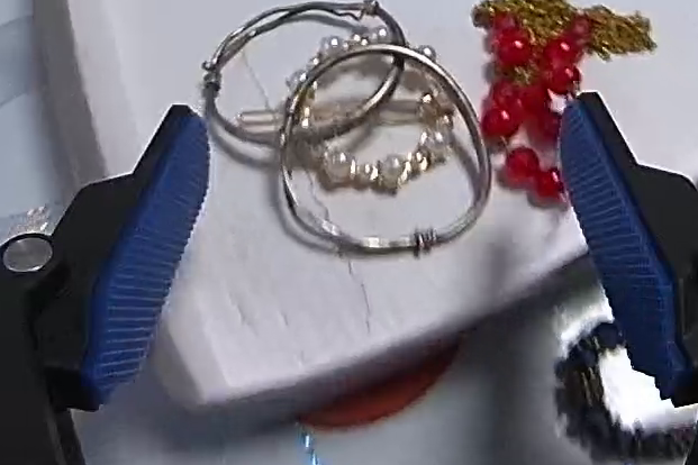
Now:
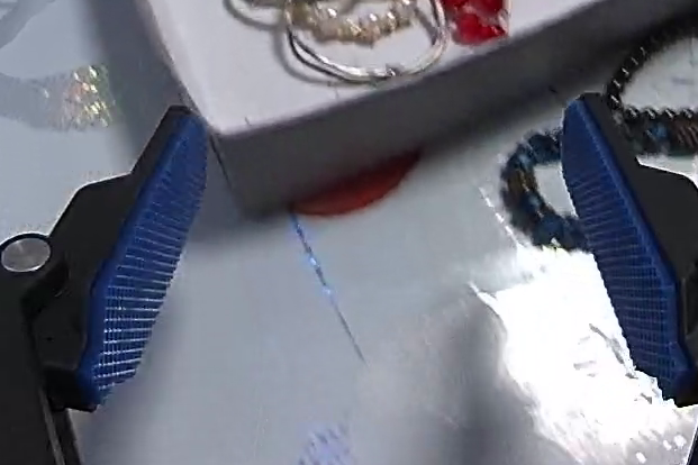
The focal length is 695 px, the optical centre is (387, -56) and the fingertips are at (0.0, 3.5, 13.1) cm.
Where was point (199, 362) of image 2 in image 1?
out of view
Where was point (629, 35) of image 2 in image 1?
out of view
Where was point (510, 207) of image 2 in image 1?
[566, 412]
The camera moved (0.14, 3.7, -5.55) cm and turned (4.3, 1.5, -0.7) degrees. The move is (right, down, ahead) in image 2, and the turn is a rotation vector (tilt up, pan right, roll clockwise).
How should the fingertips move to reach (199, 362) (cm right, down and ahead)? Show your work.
Same point in image 1: out of view, so can't triangulate
Depth by eye ≈ 12.9 cm
Right of the camera ≈ -4.1 cm
Down from the camera ≈ 9.2 cm
From the fingertips = (right, down, depth) − fingertips = (-4.1, 9.2, 12.9) − (0.0, 3.5, 13.1) = (-4.1, 5.7, -0.2) cm
Between the fingers? no
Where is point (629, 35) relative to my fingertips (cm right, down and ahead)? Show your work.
Same point in image 1: out of view, so can't triangulate
Depth by eye ≈ 19.0 cm
Right of the camera ≈ 7.0 cm
Down from the camera ≈ 2.6 cm
From the fingertips = (right, down, depth) − fingertips = (7.0, 2.6, 19.0) − (0.0, 3.5, 13.1) = (7.0, -0.9, 5.9) cm
Between the fingers? no
